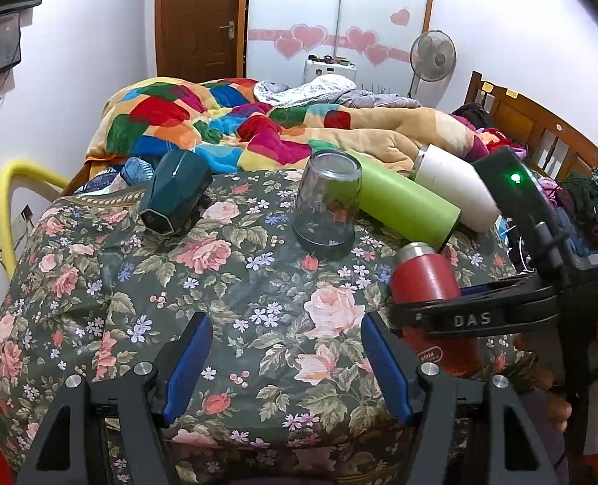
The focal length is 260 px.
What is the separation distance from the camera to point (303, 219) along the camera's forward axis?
0.271 m

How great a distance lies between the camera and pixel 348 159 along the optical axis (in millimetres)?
254

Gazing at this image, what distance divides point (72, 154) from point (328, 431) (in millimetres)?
1767

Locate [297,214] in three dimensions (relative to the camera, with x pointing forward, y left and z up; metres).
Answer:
(0.278, 0.001, 0.030)

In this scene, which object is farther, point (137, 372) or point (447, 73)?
point (447, 73)

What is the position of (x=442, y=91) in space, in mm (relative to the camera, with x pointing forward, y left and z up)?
(1596, -1157, 1206)

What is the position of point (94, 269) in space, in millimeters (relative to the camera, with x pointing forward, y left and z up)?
(264, 268, -34)

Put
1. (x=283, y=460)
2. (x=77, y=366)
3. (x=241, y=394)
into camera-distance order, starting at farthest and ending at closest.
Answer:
(x=283, y=460)
(x=77, y=366)
(x=241, y=394)

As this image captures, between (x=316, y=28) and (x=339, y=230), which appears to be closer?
(x=339, y=230)

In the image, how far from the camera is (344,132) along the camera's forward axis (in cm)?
69.3

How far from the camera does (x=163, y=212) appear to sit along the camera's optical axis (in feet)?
0.789

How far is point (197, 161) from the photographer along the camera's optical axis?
0.277 m

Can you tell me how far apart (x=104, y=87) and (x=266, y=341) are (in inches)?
83.98

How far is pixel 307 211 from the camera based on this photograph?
26.1cm

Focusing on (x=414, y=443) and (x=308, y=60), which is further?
(x=308, y=60)

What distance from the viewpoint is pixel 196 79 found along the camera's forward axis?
7.097 ft

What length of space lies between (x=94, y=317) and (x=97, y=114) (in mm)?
1828

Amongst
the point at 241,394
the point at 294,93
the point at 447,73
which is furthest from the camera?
the point at 447,73

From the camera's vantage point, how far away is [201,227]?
28.7 centimetres

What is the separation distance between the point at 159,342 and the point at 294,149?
0.543 meters

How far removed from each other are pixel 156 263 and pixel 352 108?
75.1cm

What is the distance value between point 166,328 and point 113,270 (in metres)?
0.132

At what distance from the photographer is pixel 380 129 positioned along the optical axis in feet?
2.203
